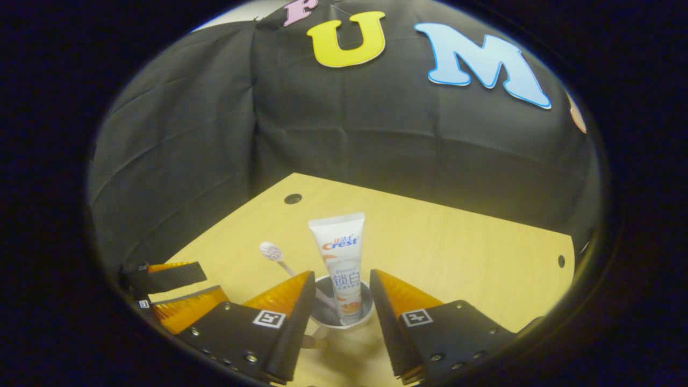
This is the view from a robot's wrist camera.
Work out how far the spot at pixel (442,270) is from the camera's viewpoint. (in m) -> 0.252m
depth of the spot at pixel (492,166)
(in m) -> 0.322m
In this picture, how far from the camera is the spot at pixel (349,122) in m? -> 0.511m
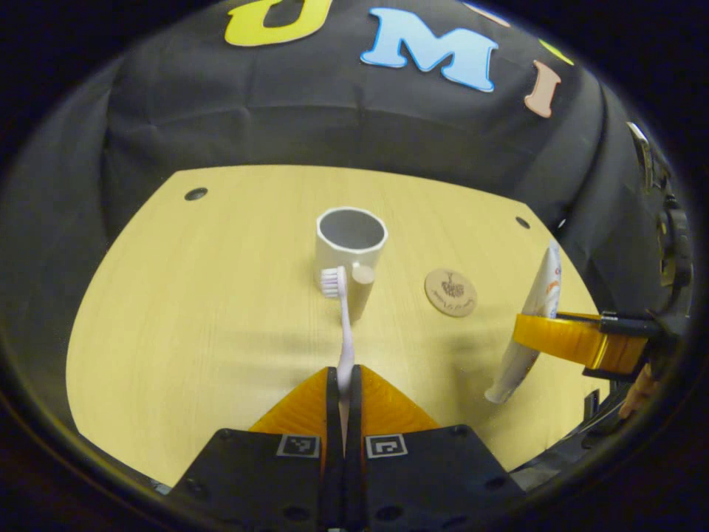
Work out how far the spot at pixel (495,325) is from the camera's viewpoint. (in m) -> 0.306m
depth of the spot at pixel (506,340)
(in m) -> 0.288m
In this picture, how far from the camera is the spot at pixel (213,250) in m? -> 0.323m
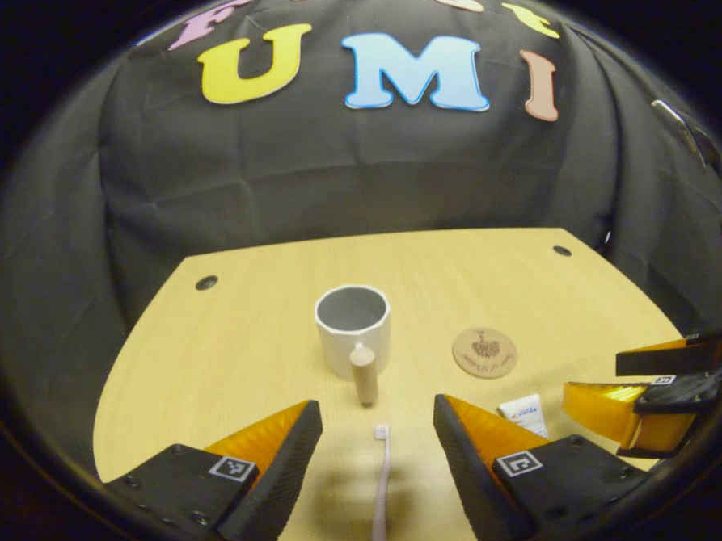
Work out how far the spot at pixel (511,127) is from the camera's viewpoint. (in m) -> 0.509m
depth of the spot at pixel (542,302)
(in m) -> 0.395m
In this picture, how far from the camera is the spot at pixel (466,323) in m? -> 0.377m
